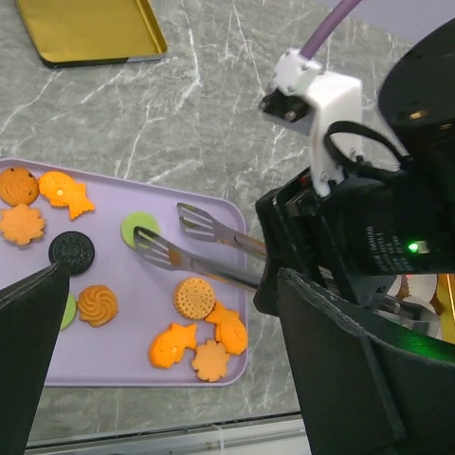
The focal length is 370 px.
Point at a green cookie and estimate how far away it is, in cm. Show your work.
Pixel: (140, 218)
Opposite edges: (123, 237), (154, 217)
Span in the image = √((154 - 123)² + (237 - 217)²) = 37 px
True span ≈ 4.4 cm
Depth = focal length · true span / span in the image = 370 · 4.4 / 37 = 44.0 cm
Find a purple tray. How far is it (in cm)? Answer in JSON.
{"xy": [106, 355], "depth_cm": 37.3}
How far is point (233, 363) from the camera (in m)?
0.420
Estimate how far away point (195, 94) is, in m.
0.525
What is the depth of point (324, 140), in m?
0.206
